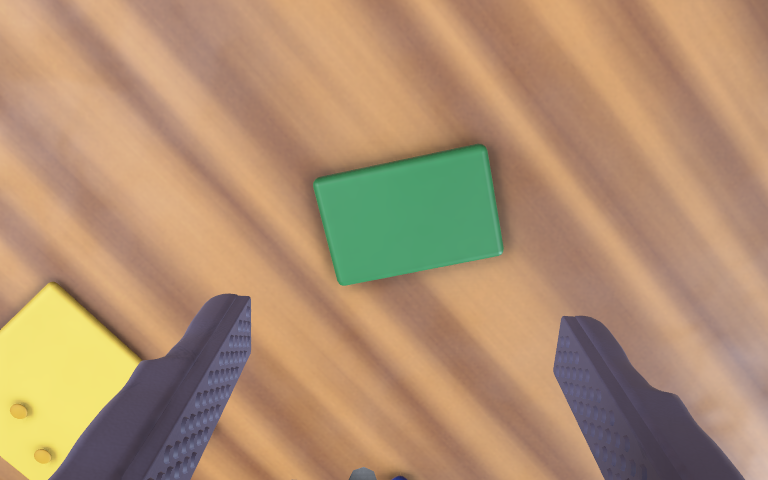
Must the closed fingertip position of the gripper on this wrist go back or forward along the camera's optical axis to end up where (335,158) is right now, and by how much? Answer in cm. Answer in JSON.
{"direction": "forward", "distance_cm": 9.1}

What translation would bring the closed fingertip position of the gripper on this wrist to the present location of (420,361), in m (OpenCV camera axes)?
(0.011, 0.030, 0.119)

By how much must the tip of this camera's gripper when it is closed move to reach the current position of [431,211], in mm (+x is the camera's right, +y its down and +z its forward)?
(14, -37, 89)

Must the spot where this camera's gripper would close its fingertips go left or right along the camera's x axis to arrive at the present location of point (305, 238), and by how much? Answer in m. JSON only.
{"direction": "left", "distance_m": 0.039}

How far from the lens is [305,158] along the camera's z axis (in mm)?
258

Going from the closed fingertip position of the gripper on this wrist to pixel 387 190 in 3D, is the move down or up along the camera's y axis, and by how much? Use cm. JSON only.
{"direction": "up", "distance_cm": 4.5}

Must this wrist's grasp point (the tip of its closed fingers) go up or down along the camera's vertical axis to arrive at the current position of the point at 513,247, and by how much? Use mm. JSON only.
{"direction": "up", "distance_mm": 22}

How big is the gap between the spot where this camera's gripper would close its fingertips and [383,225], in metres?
0.10

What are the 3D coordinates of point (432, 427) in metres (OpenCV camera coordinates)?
(0.023, 0.089, 0.296)

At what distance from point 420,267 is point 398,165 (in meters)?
0.04

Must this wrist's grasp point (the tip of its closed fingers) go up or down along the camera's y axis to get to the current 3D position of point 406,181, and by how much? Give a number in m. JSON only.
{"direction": "up", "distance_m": 0.049}

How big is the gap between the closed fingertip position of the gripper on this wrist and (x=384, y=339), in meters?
0.12

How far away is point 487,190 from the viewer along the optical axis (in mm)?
252

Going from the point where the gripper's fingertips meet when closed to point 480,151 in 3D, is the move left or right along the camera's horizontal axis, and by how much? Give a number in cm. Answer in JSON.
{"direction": "right", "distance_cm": 3.3}

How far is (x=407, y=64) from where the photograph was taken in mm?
246

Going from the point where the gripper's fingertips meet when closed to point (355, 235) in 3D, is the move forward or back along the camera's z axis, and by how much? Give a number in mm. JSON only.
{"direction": "forward", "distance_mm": 92}

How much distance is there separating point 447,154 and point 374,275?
5.9cm

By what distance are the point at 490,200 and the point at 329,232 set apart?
67 mm

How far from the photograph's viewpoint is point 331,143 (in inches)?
10.07

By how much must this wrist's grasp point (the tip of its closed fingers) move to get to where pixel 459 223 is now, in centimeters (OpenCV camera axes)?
(2.6, -3.2, 9.0)
